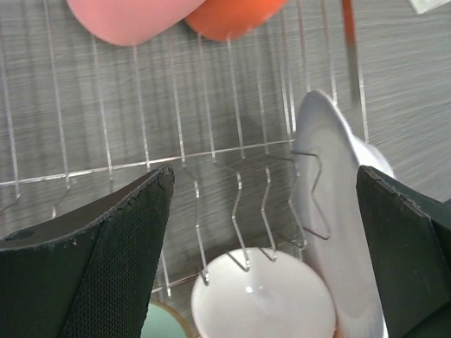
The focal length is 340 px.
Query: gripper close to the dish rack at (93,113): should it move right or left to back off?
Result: right
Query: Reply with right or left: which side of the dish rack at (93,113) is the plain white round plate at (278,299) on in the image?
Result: right
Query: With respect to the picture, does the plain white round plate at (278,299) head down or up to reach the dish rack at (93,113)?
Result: up
